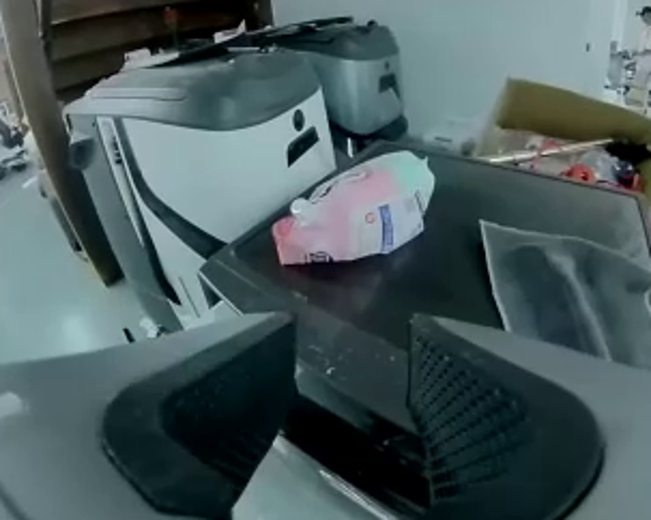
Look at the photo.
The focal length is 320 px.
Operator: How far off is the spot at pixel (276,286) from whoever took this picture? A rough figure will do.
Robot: 0.43 m
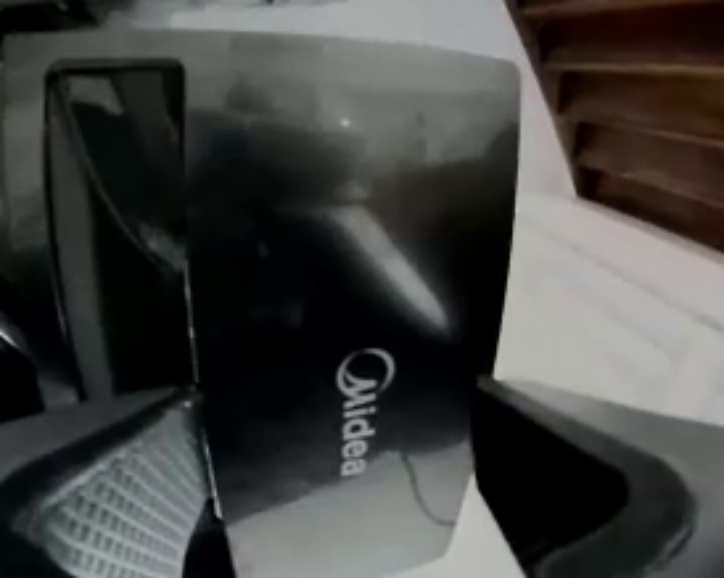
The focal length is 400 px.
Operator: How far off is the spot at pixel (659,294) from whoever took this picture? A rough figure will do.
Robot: 1.51 m
